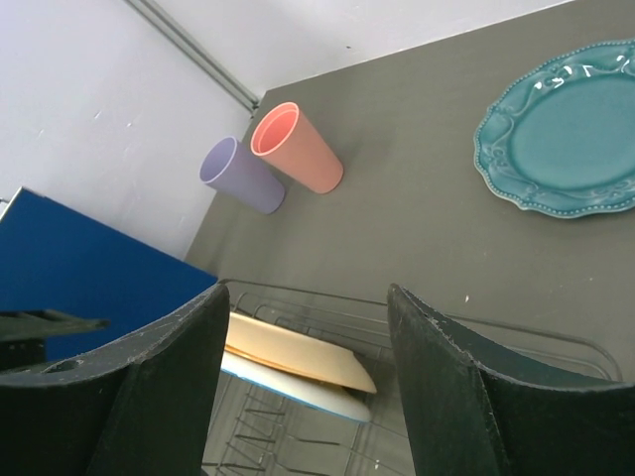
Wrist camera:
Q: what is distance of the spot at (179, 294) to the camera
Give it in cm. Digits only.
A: 63.8
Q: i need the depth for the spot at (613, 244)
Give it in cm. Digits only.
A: 33.4
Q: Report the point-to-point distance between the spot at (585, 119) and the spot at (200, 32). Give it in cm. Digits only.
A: 72.5
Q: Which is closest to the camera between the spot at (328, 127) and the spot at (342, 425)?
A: spot at (342, 425)
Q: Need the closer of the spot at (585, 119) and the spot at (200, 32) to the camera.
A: spot at (585, 119)
